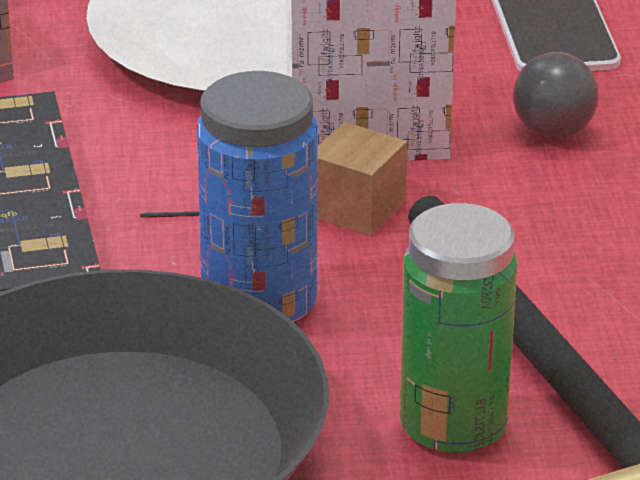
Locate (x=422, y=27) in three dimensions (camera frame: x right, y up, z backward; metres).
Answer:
(0.066, 0.137, -1.609)

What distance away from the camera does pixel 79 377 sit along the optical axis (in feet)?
4.800

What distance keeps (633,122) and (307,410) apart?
42.0 centimetres

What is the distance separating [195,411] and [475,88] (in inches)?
16.18

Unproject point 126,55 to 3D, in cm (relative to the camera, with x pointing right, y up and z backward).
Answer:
(-13.5, 12.9, -174.7)

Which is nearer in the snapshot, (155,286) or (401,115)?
(155,286)

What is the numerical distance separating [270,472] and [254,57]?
459mm

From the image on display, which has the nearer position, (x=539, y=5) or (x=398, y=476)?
(x=398, y=476)

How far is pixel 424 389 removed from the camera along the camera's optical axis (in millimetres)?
1388

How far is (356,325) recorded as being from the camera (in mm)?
1513

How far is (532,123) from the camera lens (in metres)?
1.668

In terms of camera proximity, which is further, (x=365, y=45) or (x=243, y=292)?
(x=365, y=45)

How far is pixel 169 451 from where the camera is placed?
140.7 centimetres

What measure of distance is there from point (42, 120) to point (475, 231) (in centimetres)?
41.3

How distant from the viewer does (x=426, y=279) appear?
1350mm

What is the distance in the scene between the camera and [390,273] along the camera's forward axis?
5.114 ft

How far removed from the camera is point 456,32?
71.24 inches
